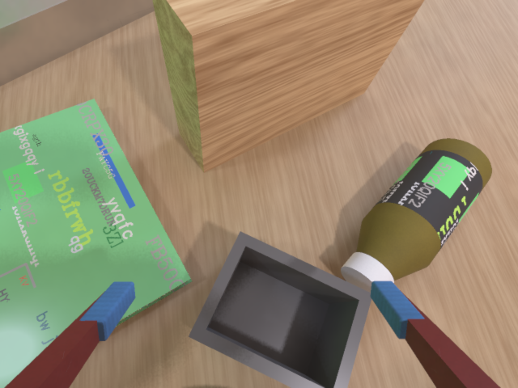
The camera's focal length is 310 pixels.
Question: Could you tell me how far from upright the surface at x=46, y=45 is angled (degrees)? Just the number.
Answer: 0

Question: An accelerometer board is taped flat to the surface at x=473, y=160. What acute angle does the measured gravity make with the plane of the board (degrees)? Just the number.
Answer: 87

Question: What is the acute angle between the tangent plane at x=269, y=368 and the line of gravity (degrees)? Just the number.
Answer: 89

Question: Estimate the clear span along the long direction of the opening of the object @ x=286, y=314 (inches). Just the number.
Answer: 2.6

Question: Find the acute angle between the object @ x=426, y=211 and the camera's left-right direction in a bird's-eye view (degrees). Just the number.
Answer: 46

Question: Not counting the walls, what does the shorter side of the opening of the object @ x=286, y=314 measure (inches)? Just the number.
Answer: 1.8

